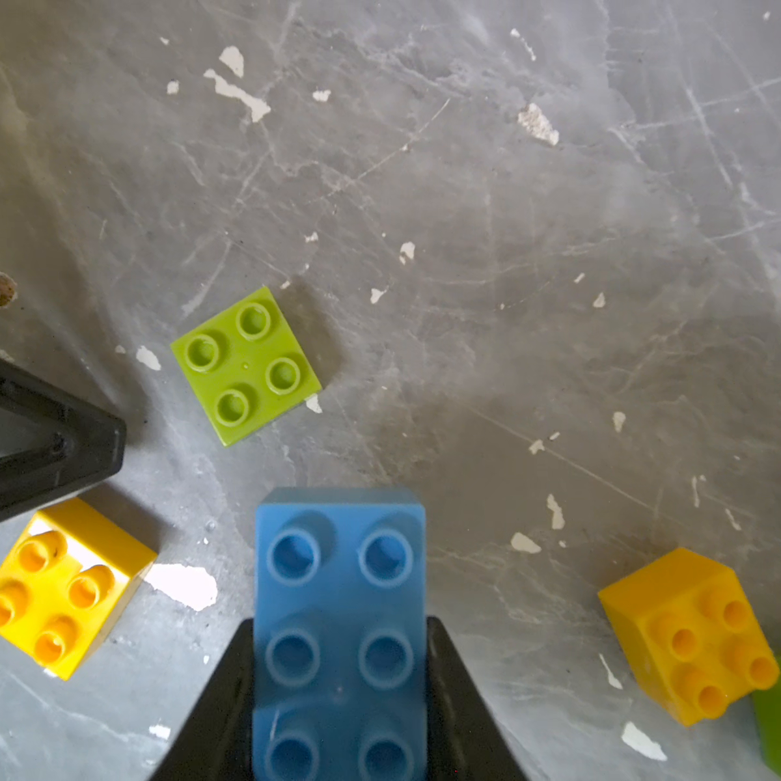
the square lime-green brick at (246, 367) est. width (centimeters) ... 3
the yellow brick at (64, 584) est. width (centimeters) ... 3
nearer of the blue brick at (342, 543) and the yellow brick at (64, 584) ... blue brick
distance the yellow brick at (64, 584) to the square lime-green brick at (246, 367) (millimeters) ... 75
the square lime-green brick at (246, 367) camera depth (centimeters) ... 12
